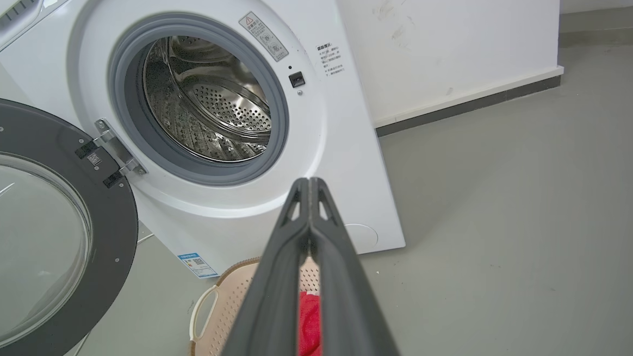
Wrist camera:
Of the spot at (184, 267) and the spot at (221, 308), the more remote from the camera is the spot at (184, 267).
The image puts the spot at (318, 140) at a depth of 51.4 centimeters.
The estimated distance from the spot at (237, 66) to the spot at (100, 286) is 66.2 centimeters.
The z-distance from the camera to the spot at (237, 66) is 80.7 centimeters.
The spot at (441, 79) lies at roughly 99.4 centimeters from the camera.
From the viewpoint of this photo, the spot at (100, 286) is 49.8 centimeters away.
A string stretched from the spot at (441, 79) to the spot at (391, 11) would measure 30.6 centimeters.
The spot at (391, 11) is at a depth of 88.3 centimeters.
